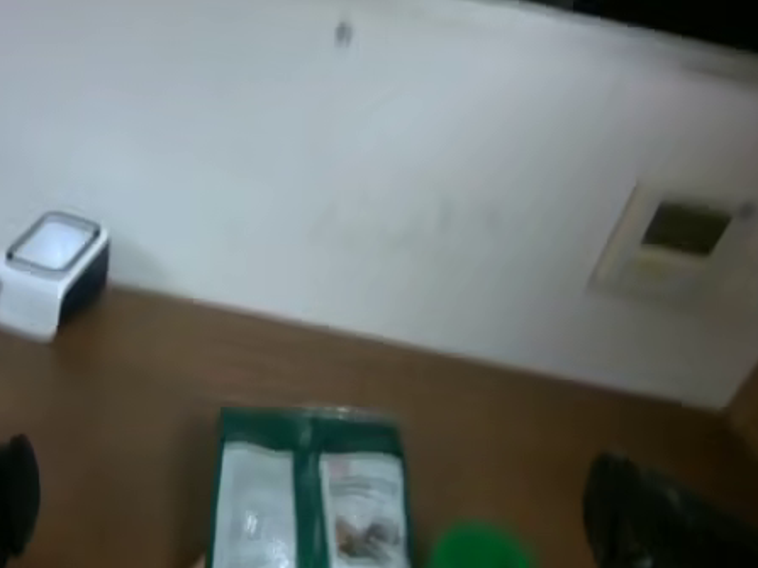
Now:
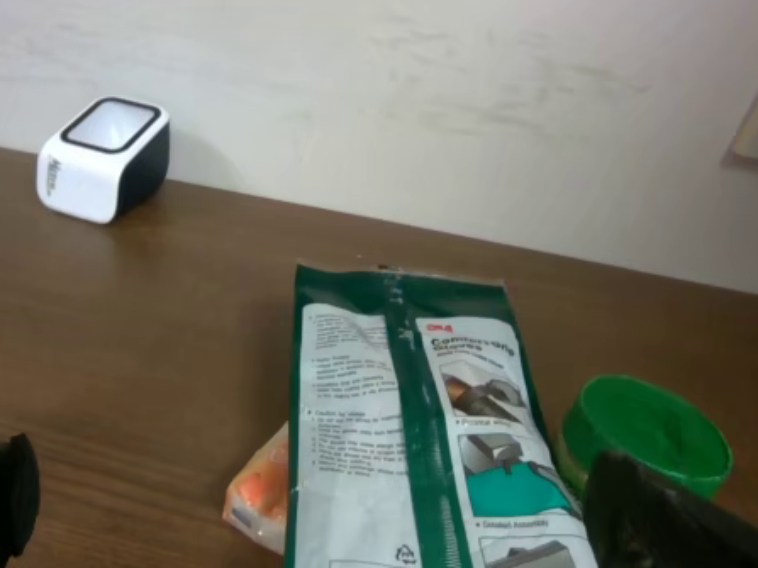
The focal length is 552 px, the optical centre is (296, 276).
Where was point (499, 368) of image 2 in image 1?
[383, 506]
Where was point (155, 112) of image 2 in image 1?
[95, 229]
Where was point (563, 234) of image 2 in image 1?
[460, 339]
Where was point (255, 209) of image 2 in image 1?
[187, 315]
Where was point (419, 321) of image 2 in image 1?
[322, 462]
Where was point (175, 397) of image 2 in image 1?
[109, 528]
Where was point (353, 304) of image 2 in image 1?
[268, 439]
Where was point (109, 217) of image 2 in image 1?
[50, 338]
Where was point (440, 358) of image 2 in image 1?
[334, 500]
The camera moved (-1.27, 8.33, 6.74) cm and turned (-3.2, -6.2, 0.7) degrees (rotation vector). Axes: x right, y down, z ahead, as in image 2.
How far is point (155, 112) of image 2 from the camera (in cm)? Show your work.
Match in image 1: (95, 229)
Lens distortion: small
Corrected for the turn = (95, 229) rotated by (3.2, 6.2, -0.7) degrees = (159, 202)
Shift in y = 202 - 112 = 90 px
Pixels from centre = 202 - 276 = -74 px
Depth = (focal length * move down - pixels from centre * move ahead) / shift = (552 * 8.33 - (-74) * 6.74) / 90 = (4598.16 - (-498.76)) / 90 = 5096.92 / 90 = 56.6 cm
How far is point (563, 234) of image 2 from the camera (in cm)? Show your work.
Match in image 1: (460, 339)
Lens distortion: small
Corrected for the turn = (460, 339) rotated by (3.2, 6.2, -0.7) degrees = (527, 307)
Shift in y = 307 - 234 = 73 px
Pixels from centre = 307 - 276 = 31 px
Depth = (focal length * move down - pixels from centre * move ahead) / shift = (552 * 8.33 - 31 * 6.74) / 73 = (4598.16 - 208.94) / 73 = 4389.22 / 73 = 60.1 cm
